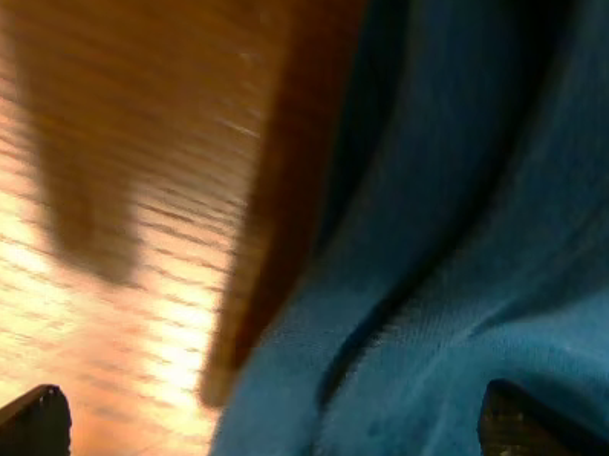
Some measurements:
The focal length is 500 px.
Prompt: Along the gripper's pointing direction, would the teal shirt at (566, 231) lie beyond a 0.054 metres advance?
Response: no

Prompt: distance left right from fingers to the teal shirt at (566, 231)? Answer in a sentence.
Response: The lateral move that lines the hand up with the teal shirt at (566, 231) is 7.4 centimetres right.

